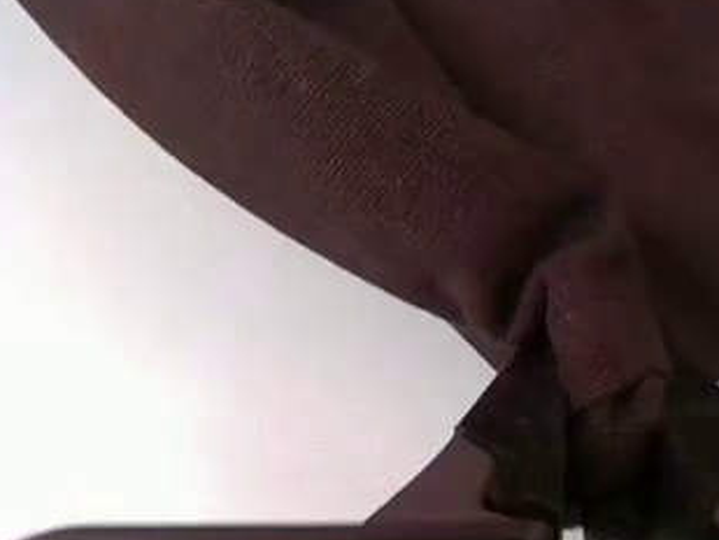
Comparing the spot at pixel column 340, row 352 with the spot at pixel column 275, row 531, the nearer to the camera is the spot at pixel column 275, row 531.
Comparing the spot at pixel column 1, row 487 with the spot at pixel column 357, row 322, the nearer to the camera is the spot at pixel column 357, row 322.
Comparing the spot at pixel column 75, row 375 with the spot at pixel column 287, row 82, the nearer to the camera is the spot at pixel column 287, row 82.
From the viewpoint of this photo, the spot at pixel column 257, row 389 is 0.178 m away.
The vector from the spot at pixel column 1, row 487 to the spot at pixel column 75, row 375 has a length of 0.045 m.
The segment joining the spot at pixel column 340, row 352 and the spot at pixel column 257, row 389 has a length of 0.022 m.
